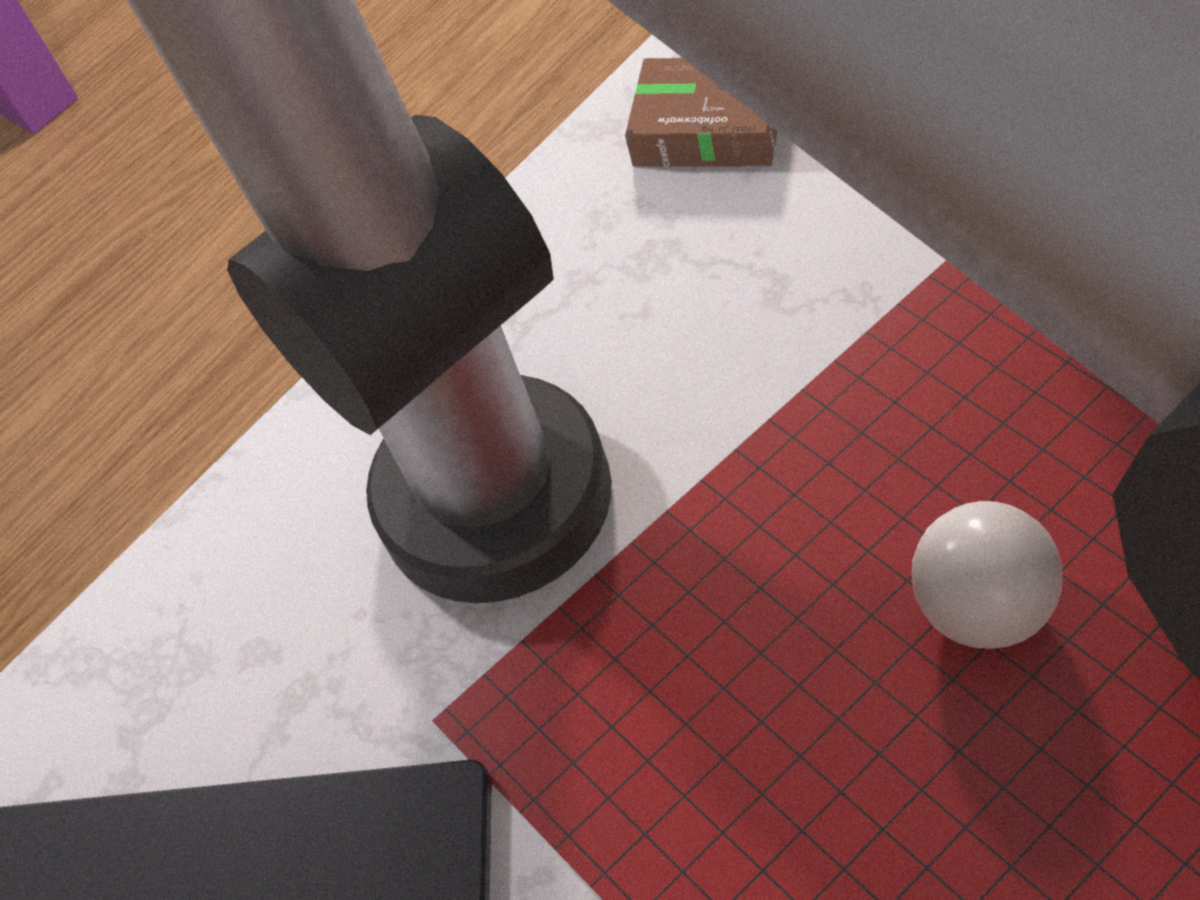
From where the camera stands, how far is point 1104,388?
2.651 feet

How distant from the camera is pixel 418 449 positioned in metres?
0.739

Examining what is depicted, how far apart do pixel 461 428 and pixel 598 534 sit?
121 mm

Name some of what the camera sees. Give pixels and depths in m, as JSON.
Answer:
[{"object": "box", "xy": [692, 121], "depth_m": 0.937}]

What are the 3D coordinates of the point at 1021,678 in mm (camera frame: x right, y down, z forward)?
(197, 107, 727)

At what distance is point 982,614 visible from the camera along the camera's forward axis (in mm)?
694

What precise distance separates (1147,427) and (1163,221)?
23.13 inches

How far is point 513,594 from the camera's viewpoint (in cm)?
79.9

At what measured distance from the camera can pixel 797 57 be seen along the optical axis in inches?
10.51

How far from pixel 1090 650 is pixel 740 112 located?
1.274 ft

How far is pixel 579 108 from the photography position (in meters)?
1.004

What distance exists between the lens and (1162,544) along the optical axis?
252 mm

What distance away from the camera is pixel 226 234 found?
217.6cm

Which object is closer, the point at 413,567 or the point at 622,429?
the point at 413,567

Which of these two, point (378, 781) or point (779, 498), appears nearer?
point (378, 781)

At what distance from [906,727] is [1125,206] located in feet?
1.700

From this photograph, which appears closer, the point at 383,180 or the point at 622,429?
the point at 383,180

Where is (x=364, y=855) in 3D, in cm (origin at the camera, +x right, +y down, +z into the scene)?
(-11.0, 19.0, 72.8)
